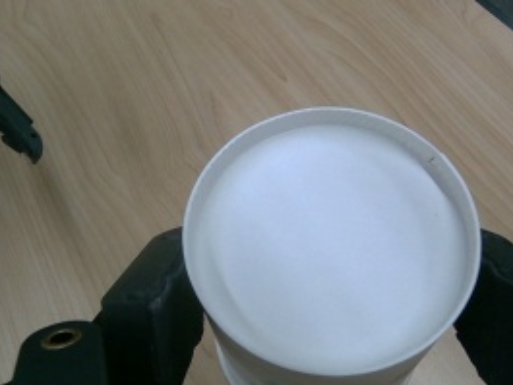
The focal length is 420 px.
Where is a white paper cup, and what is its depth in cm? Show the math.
Position in the image: (331, 236)
Endpoints: (208, 310), (475, 214)
Apparent span = √((475 - 208)² + (310 - 214)²) = 284 px
Actual span ≈ 5.4 cm
Depth = focal length × actual span / apparent span = 420 × 5.4 / 284 = 8.0 cm
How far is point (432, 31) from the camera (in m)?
0.361
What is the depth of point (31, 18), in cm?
39.8
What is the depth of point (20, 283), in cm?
28.6
